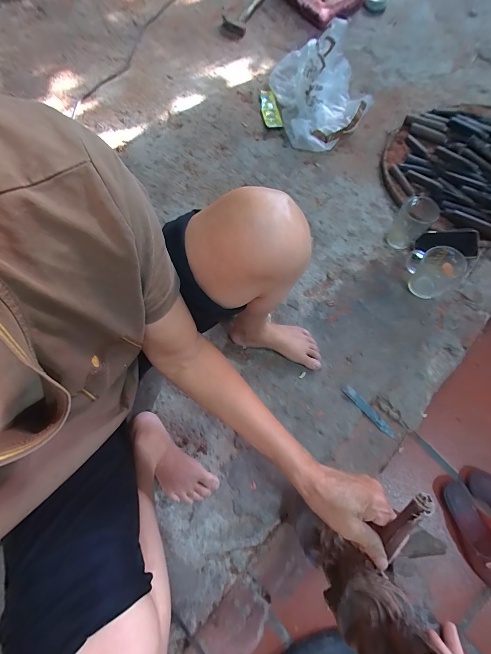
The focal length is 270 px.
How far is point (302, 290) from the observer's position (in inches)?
27.80

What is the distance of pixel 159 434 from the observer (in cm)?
55.4

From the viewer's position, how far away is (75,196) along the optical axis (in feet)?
0.533

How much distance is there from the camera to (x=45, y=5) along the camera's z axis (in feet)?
2.759

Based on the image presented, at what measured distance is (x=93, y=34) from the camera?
0.837 m

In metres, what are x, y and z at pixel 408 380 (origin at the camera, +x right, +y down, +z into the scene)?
(0.360, 0.119, 0.606)

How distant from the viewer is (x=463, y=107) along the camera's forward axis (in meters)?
0.801

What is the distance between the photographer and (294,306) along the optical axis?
697 millimetres

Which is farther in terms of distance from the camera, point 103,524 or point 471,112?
point 471,112

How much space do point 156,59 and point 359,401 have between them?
113.7 centimetres

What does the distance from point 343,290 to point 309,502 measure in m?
0.514

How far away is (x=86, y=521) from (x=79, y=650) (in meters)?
0.103

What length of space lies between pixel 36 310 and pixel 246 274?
170 millimetres

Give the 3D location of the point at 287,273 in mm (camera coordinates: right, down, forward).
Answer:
(42, -53, 273)

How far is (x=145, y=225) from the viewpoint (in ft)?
0.699

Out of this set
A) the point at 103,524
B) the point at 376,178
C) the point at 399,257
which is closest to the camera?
the point at 103,524

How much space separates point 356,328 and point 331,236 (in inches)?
10.22

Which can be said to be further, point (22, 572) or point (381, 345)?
point (381, 345)

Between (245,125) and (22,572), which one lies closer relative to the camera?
(22,572)

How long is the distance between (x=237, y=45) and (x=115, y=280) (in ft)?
3.447

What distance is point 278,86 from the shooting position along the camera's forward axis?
805 mm

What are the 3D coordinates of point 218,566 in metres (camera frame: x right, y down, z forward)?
(-0.054, 0.475, 0.543)

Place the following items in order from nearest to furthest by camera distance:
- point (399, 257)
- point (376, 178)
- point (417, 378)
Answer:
point (417, 378) → point (399, 257) → point (376, 178)
